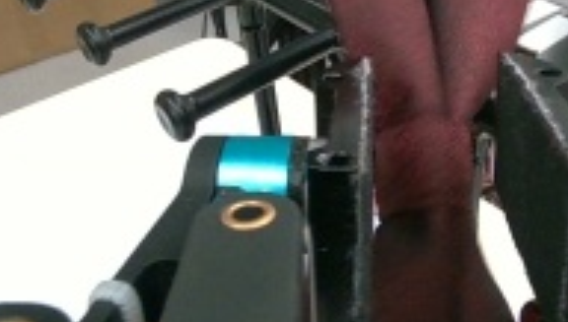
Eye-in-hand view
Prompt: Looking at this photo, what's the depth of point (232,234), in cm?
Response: 7 centimetres

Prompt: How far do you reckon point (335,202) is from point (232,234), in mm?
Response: 16 millimetres

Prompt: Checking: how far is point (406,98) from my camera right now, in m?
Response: 0.11 metres

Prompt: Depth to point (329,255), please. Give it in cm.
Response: 8 centimetres

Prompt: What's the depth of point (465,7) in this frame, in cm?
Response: 11 centimetres

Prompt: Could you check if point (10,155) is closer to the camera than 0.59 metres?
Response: yes

